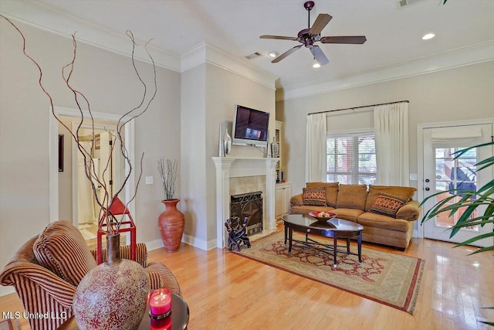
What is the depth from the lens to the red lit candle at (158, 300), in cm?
126.0
